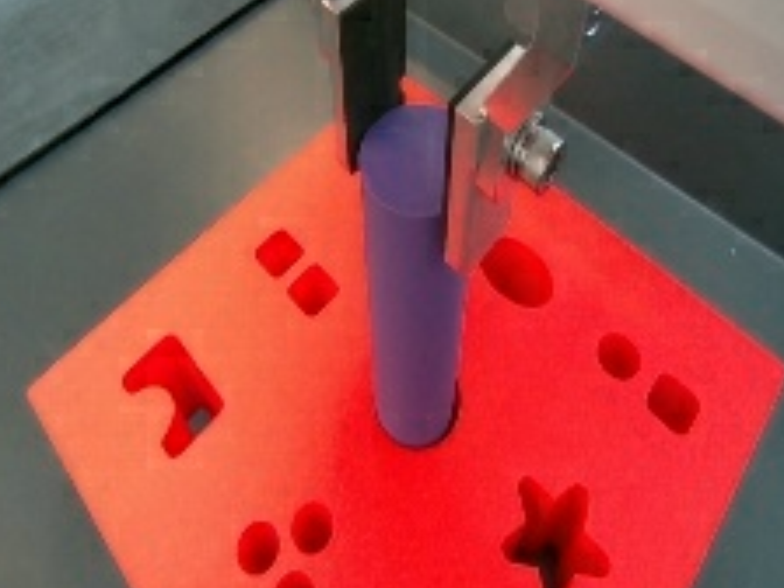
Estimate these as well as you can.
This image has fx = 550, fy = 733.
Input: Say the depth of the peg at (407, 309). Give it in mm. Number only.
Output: 159
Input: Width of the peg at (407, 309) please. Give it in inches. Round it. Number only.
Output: 1
